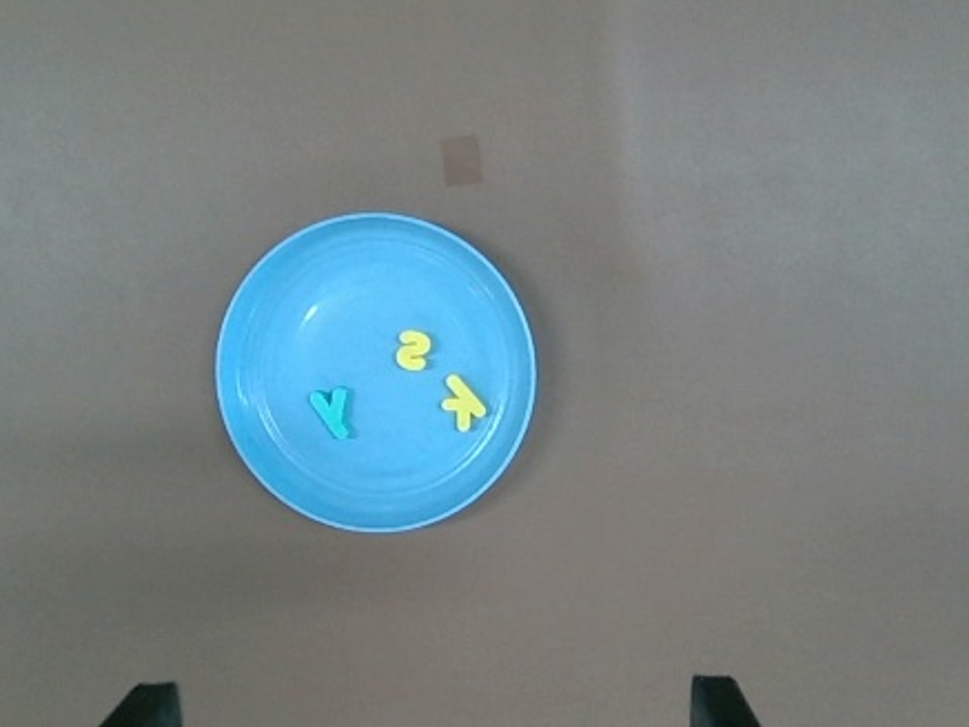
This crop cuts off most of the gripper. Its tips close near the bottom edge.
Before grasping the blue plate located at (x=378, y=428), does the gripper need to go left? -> Yes
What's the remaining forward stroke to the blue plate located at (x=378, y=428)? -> 0.388 metres
